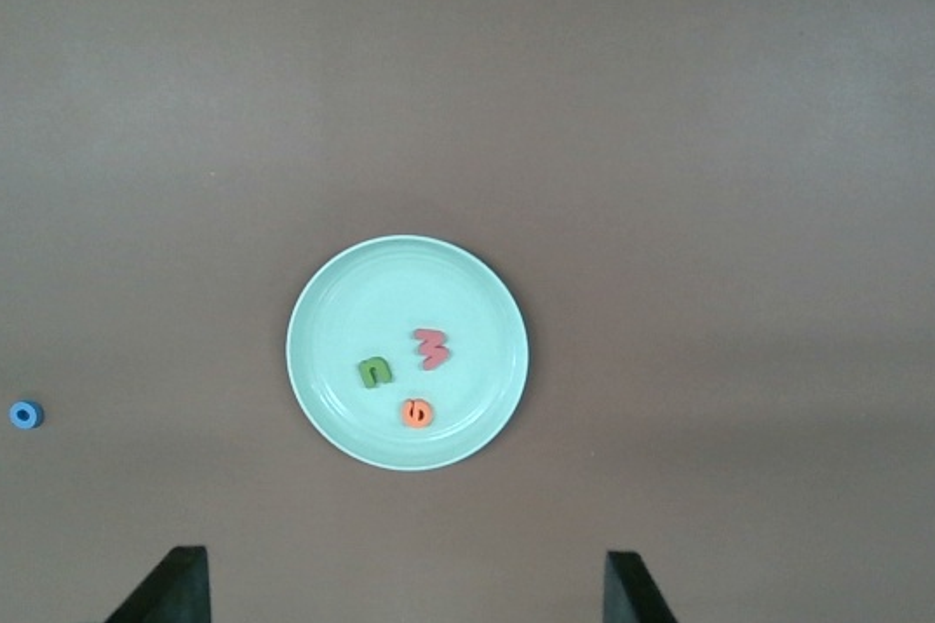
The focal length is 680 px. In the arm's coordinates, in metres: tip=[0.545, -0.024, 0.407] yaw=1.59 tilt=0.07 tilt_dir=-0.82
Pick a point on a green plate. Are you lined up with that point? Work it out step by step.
Green plate: at (331, 319)
Where the gripper would land: (464, 314)
Error right in the image ≈ -0.112 m
Error up in the image ≈ -0.004 m
Image right, in the arm's axes = (cos(yaw), sin(yaw)) = (cos(1.59), sin(1.59)) = (-0.019, 1.000)
Image up, in the arm's axes = (-sin(yaw), cos(yaw)) = (-1.000, -0.019)
Move = error right × image right + error up × image up = -0.112 × (-0.019, 1.000) + (-0.004) × (-1.000, -0.019) = (0.006, -0.112) m
Goal = tip + move = (0.545, -0.024) + (0.006, -0.112) = (0.551, -0.136) m
Length of the move = √(0.006² + (-0.112)²) = 0.112 m
Lined up (within 0.02 m)? 0.112 ≥ 0.02, so no
